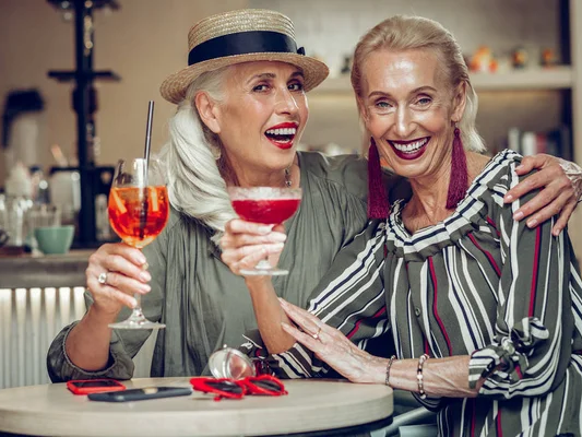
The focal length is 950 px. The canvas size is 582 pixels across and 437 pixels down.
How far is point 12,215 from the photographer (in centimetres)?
369

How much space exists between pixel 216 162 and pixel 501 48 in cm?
372

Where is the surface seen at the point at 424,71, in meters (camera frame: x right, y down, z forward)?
(0.31, -0.34, 2.20)

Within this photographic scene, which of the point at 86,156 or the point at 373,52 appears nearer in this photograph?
the point at 373,52

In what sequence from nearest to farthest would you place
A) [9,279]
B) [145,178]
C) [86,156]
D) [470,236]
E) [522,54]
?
[145,178] < [470,236] < [9,279] < [86,156] < [522,54]

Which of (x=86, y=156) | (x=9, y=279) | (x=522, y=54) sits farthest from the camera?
(x=522, y=54)

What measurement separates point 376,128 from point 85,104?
2045 mm

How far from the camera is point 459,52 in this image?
2.28 m

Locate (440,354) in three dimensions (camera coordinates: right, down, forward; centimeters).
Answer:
(34, 31, 216)

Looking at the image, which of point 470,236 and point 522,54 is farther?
point 522,54

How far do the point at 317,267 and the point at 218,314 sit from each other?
0.96 ft

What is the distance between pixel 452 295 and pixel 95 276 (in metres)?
0.79

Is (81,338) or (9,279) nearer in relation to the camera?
(81,338)

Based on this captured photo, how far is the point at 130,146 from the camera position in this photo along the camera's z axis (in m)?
6.70

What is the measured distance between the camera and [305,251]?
2.59 metres

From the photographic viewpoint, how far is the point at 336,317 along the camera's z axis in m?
2.33

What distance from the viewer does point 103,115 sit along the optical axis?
669cm

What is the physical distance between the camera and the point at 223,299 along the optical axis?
253 centimetres

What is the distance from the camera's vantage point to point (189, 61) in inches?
101

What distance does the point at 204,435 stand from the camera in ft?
5.07

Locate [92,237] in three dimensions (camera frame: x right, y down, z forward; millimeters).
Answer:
(-803, 77, 3868)

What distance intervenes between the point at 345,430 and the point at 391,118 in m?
0.84

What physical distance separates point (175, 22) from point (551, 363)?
16.7ft
